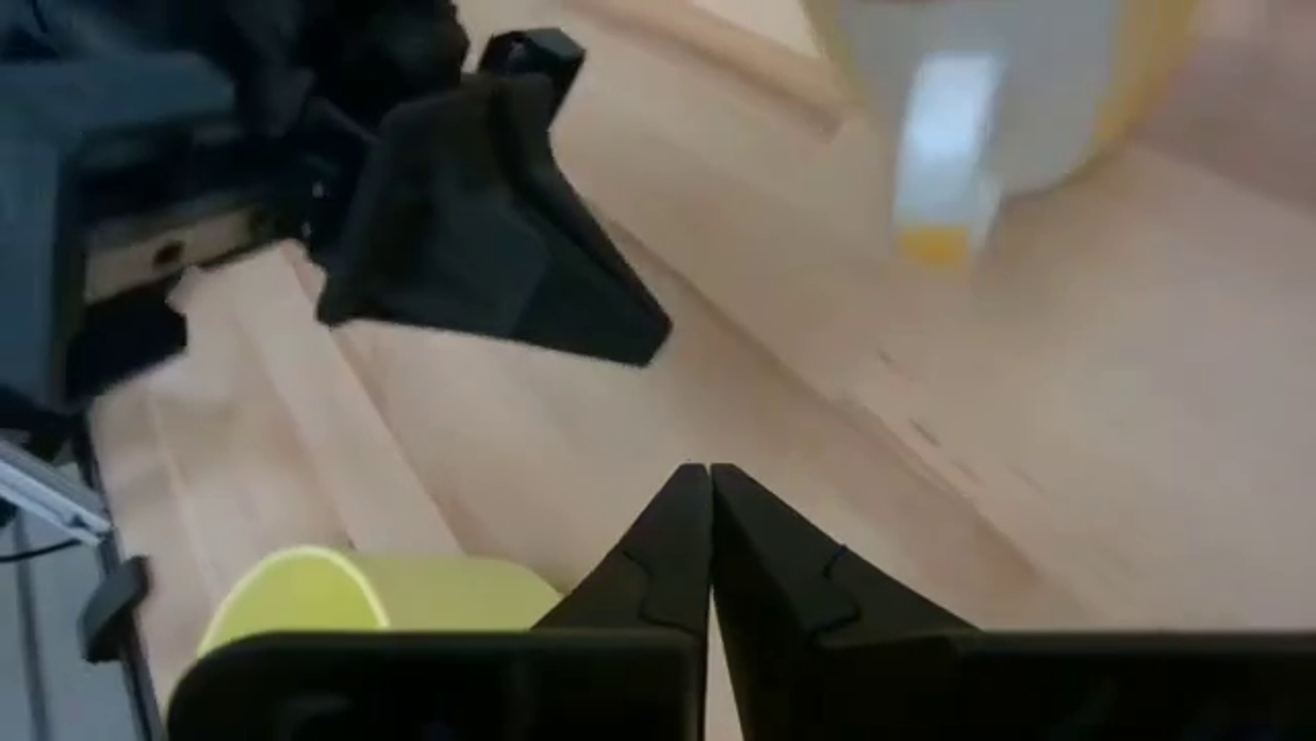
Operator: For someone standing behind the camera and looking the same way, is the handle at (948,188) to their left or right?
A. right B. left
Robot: A
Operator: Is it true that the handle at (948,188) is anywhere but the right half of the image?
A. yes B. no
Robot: B
